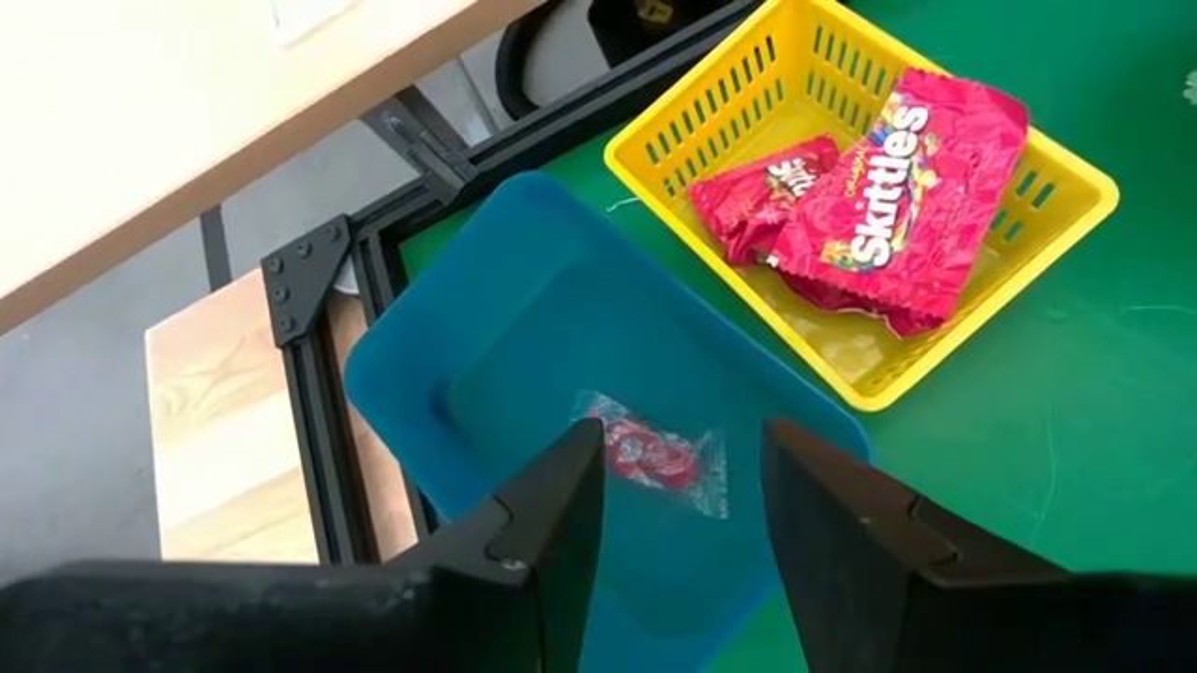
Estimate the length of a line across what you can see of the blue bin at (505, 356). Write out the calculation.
Physical size: about 19.9 cm
Opposite edges: (419, 273), (772, 594)
Apparent size = sqrt((772 - 419)^2 + (594 - 273)^2) = 477 px
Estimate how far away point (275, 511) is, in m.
0.334
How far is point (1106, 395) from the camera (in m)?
0.233
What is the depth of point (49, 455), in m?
1.516
